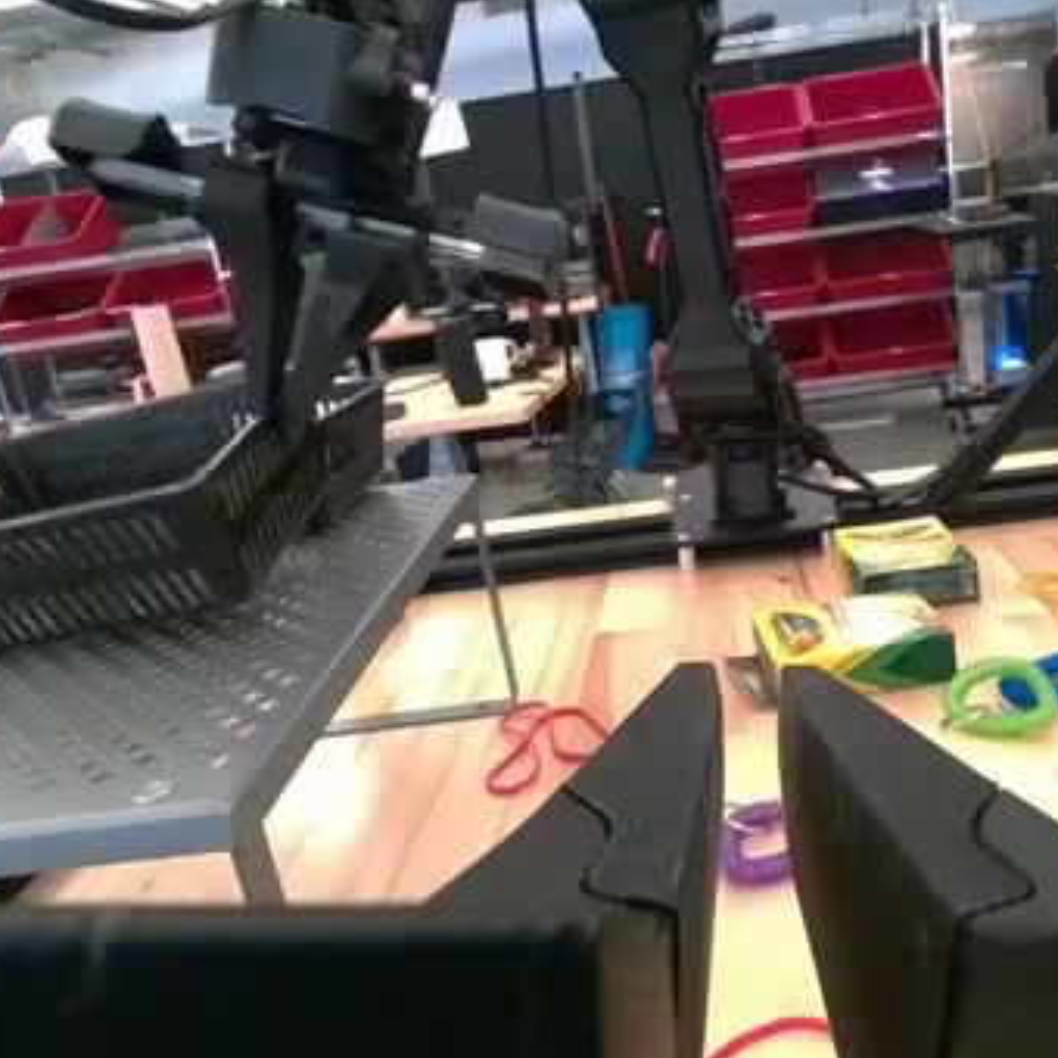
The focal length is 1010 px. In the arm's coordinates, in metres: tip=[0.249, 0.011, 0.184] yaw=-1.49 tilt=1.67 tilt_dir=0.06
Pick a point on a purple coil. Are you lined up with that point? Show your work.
Purple coil: at (754, 816)
Where the gripper would land if lowered straight down: below the image
Error right in the image ≈ -0.002 m
Error up in the image ≈ 0.291 m
Image right, in the arm's axes = (cos(yaw), sin(yaw)) = (cos(-1.49), sin(-1.49)) = (0.081, -0.997)
Image up, in the arm's axes = (-sin(yaw), cos(yaw)) = (0.997, 0.081)
Move = error right · image right + error up · image up = -0.002 · (0.081, -0.997) + 0.291 · (0.997, 0.081) = (0.290, 0.026) m
Goal = tip + move = (0.249, 0.011) + (0.290, 0.026) = (0.539, 0.037) m
Distance to move = √(0.290² + 0.026²) = 0.291 m
Lined up (within 0.02 m)? 0.291 ≥ 0.02, so no
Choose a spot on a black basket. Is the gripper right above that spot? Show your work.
Black basket: at (116, 521)
Where the gripper would land if lowered straight down: below the image
Error right in the image ≈ -0.195 m
Error up in the image ≈ 0.222 m
Image right, in the arm's axes = (cos(yaw), sin(yaw)) = (cos(-1.49), sin(-1.49)) = (0.081, -0.997)
Image up, in the arm's axes = (-sin(yaw), cos(yaw)) = (0.997, 0.081)
Move = error right · image right + error up · image up = -0.195 · (0.081, -0.997) + 0.222 · (0.997, 0.081) = (0.206, 0.212) m
Goal = tip + move = (0.249, 0.011) + (0.206, 0.212) = (0.455, 0.223) m
Distance to move = √(0.206² + 0.212²) = 0.296 m
Lined up (within 0.02 m)? 0.296 ≥ 0.02, so no
